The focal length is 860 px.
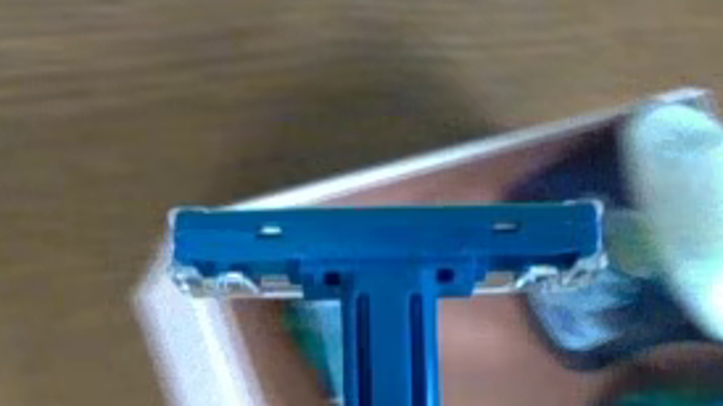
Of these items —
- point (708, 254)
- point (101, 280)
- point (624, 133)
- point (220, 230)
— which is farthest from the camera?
point (101, 280)

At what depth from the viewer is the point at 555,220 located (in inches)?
3.62

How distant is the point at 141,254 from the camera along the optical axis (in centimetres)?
30.7

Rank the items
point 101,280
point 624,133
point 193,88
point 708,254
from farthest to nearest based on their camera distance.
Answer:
point 193,88 > point 101,280 > point 624,133 > point 708,254

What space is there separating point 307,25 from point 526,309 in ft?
0.48

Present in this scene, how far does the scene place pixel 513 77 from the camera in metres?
0.39

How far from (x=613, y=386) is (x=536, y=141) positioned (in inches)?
5.28

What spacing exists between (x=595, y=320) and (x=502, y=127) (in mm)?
106

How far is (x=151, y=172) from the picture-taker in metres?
0.32

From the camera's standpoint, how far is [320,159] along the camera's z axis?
1.125ft

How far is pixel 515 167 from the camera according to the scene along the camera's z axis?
0.918 feet

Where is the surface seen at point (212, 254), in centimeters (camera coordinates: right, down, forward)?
(-1.6, 0.6, 9.2)

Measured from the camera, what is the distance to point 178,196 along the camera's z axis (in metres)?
0.32

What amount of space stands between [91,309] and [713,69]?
12.76 inches

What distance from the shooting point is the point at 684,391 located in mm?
327

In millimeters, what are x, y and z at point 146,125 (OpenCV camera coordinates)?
(-79, -28, 322)

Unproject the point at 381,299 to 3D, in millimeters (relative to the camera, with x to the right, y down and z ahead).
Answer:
(2, 10, 93)

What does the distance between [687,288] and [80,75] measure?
224mm

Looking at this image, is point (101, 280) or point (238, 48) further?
point (238, 48)

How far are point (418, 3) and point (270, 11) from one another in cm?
6.8

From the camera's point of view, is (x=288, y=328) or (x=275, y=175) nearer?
(x=288, y=328)

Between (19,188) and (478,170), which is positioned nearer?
(478,170)

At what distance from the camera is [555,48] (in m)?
0.40
